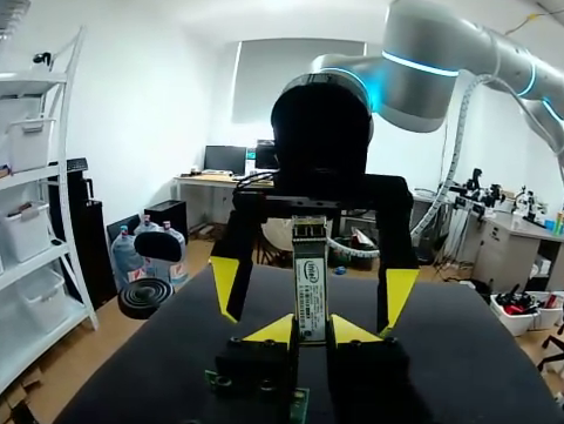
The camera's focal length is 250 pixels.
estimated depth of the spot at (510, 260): 1193 mm
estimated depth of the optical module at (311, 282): 105 mm
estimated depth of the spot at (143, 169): 2194 mm
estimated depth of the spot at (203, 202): 3301 mm
